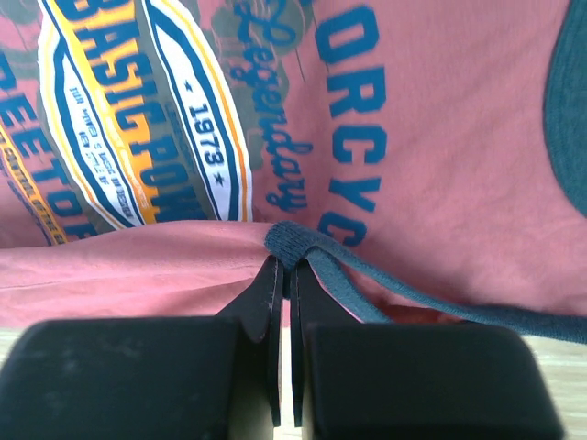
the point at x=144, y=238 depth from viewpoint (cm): 18.7
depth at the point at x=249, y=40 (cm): 16.7
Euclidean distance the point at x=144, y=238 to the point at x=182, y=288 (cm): 3.9
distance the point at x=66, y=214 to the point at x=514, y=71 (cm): 27.6
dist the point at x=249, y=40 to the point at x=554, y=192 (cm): 16.0
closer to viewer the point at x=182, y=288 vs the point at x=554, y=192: point at x=554, y=192
